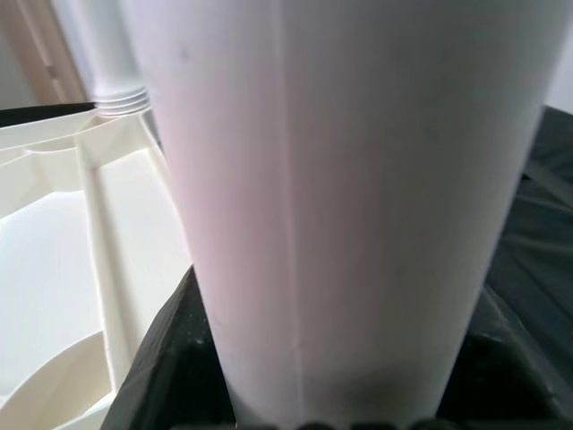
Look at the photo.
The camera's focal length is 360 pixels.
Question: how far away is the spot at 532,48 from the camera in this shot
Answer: Looks like 41 mm.

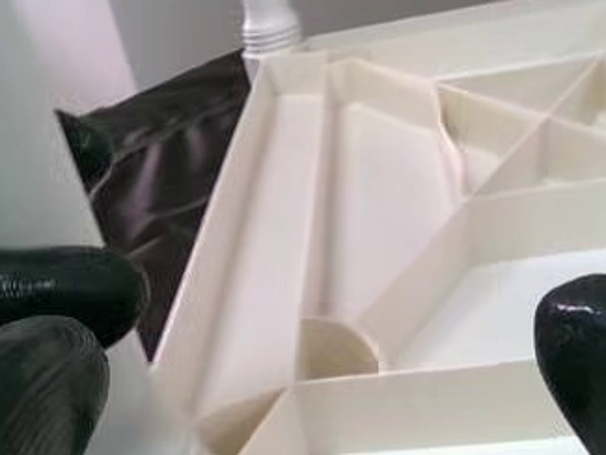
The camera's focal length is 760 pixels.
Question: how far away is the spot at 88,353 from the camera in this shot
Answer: Looks like 90 mm.

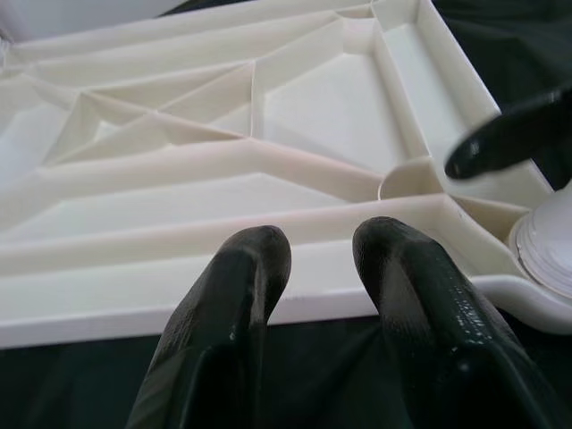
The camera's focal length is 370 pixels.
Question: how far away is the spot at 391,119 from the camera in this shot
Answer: Looks like 234 mm.

